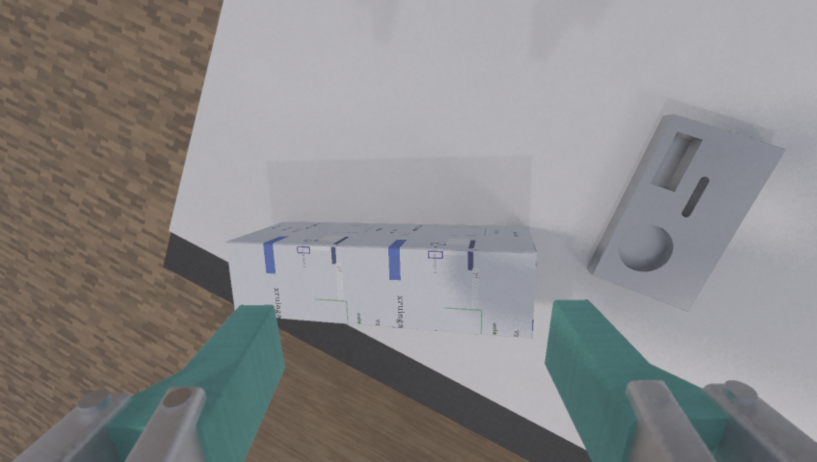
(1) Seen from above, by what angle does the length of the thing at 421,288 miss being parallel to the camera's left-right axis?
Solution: About 2°.
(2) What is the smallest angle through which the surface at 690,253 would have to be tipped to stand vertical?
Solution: About 90°.
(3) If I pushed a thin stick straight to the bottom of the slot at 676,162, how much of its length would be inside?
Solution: About 1.2 cm.
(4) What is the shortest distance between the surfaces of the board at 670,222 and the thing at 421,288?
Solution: About 3.8 cm.
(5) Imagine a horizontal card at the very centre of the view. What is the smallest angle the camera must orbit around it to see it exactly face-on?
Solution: About 18°.
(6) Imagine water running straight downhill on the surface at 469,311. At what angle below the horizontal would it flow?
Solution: About 0°.
